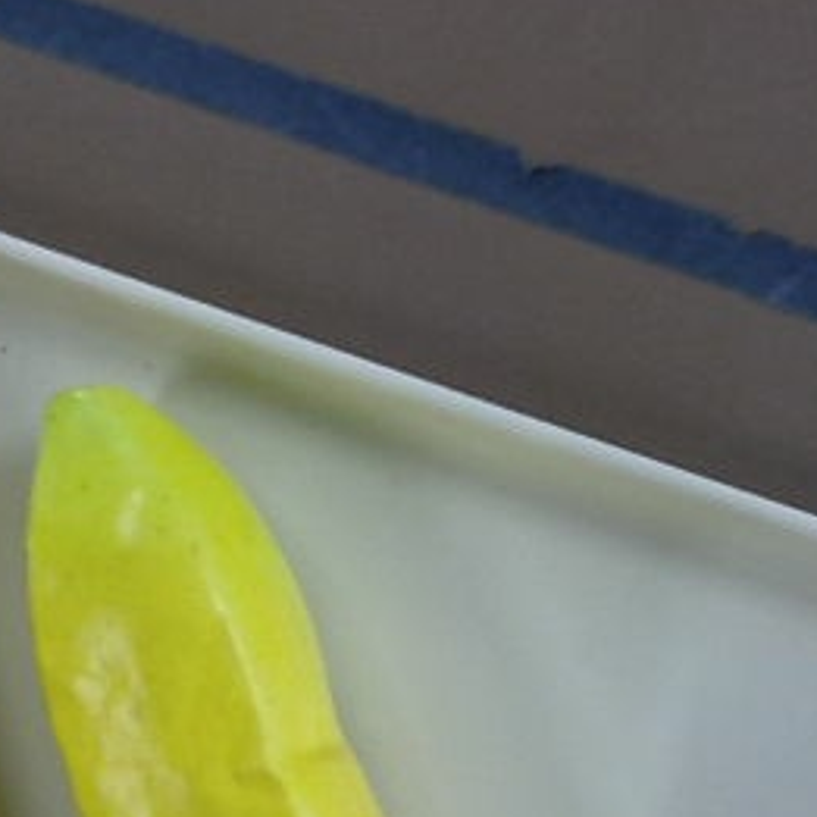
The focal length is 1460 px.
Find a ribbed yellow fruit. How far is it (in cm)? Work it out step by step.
Position in the image: (230, 812)
Edge pixels: (72, 791), (336, 714)
Apparent span = √((336 − 72)² + (791 − 714)²) = 275 px
Physical span ≈ 3.5 cm
Depth = focal length × physical span / apparent span = 1460 × 3.5 / 275 = 18.6 cm
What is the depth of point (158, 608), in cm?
18.5
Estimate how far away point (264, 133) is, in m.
0.221
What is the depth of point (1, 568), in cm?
21.7
